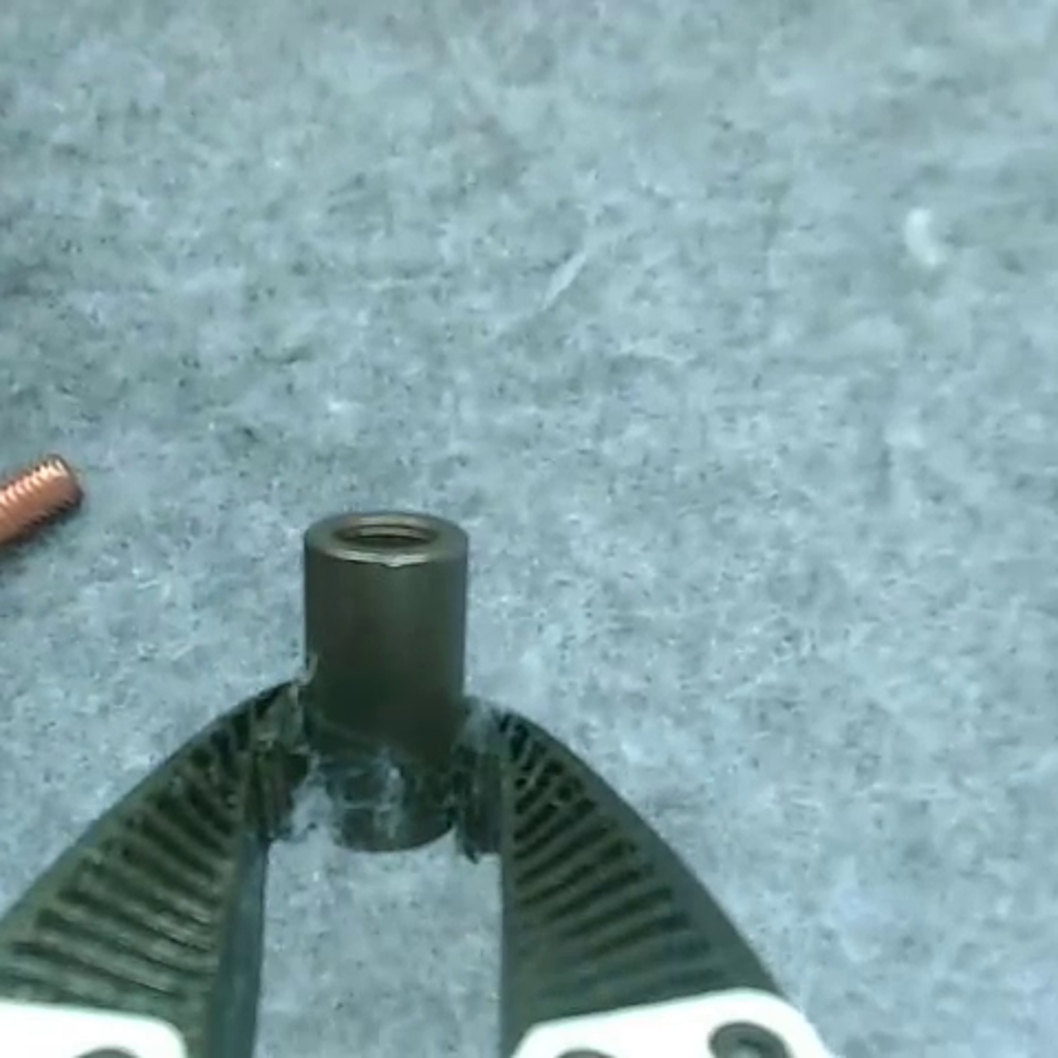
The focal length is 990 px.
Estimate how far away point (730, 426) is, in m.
0.154
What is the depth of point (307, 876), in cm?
15.8
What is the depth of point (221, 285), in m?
0.170
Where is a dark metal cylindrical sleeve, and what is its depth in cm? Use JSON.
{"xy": [386, 574], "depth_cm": 10.6}
